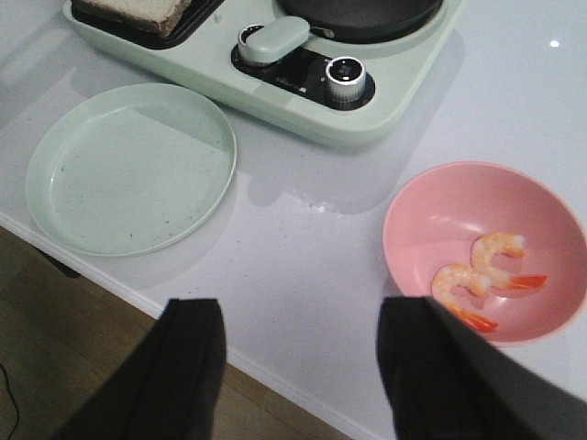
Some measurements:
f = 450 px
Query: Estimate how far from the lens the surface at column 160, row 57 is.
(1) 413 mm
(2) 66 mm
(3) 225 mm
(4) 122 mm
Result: 1
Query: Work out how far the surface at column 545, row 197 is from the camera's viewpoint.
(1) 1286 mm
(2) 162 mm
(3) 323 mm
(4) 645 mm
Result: 3
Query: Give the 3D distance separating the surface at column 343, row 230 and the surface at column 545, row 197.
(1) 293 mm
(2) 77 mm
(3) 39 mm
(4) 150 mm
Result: 4
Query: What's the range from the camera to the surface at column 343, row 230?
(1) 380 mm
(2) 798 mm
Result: 1
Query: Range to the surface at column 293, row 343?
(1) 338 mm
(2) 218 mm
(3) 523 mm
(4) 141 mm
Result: 1
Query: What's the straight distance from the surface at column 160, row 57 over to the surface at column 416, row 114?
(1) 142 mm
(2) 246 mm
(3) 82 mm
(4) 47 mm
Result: 2
